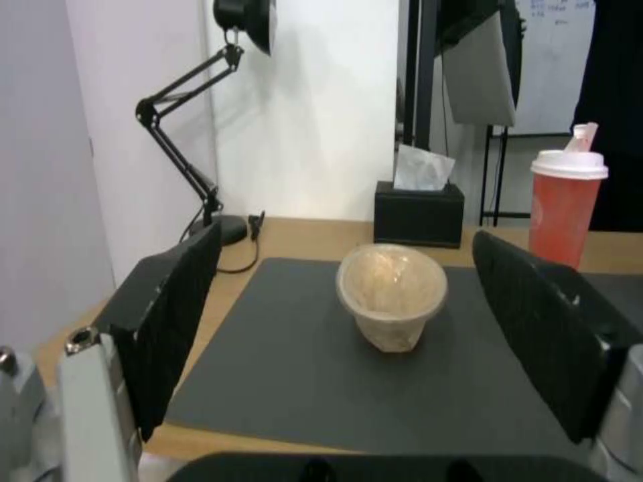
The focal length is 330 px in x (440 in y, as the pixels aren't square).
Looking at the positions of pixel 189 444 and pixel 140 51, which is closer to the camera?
pixel 189 444

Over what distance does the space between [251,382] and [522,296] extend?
354 mm

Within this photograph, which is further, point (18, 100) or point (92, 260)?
point (92, 260)

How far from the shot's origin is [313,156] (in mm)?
930

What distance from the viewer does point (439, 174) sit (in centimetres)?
75.9

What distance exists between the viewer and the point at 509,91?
1.664m

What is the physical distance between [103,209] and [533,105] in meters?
2.881

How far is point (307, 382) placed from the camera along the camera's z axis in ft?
1.311

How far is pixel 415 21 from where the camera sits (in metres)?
1.109

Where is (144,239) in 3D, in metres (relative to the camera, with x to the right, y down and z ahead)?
(-0.579, -0.003, 1.066)

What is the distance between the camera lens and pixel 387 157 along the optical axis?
0.891 meters

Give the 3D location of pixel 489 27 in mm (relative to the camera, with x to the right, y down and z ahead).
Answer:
(850, -802, 1617)

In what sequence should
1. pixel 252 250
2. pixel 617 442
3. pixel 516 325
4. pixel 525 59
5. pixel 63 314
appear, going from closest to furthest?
pixel 617 442 < pixel 516 325 < pixel 252 250 < pixel 63 314 < pixel 525 59

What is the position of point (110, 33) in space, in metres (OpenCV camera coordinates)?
(-0.608, -0.450, 0.933)

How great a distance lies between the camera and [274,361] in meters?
0.432

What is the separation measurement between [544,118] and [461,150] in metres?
0.624

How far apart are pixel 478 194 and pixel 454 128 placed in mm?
500

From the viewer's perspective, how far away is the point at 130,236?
1.072m

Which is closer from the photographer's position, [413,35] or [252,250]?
[252,250]

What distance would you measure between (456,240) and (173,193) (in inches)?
32.36

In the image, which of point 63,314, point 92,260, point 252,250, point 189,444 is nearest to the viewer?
point 189,444

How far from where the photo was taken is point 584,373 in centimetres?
8.1

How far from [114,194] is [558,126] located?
9.799 feet
